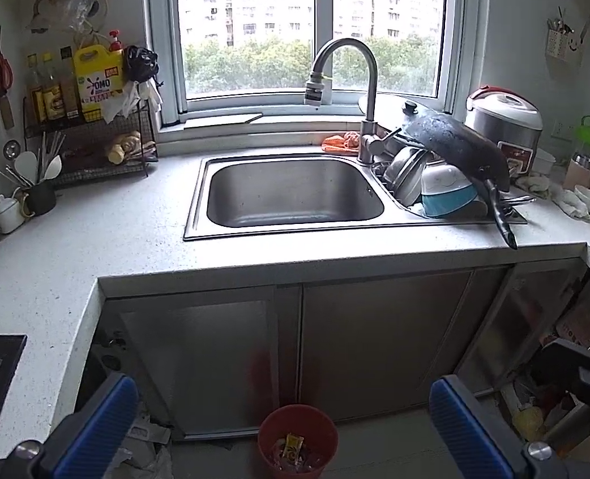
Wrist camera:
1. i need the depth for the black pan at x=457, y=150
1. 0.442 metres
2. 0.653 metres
2
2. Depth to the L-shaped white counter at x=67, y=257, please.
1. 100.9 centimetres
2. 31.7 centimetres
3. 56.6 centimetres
3
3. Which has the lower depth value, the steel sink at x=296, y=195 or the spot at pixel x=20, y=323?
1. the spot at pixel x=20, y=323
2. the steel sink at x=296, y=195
1
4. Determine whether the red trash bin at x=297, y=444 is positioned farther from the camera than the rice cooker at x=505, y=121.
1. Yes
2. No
1
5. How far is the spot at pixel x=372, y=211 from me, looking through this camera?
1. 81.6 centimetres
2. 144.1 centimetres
1
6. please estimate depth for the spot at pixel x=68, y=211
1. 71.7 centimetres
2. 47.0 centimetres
1
